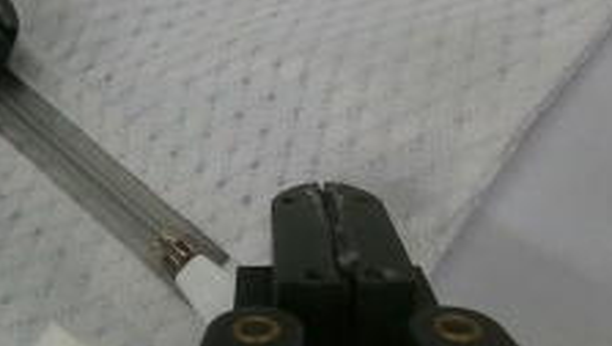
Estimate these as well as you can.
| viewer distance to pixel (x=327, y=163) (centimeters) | 13 |
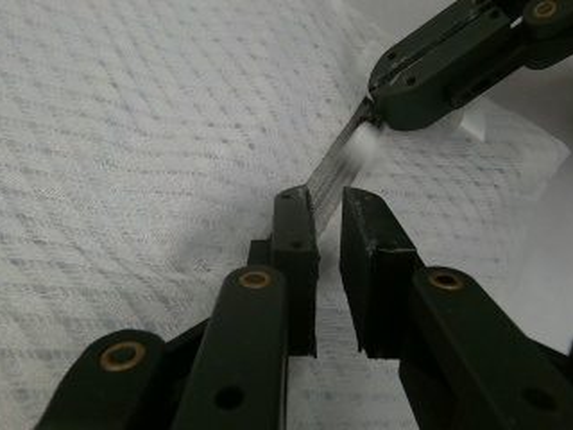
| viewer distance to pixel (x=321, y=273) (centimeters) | 10 |
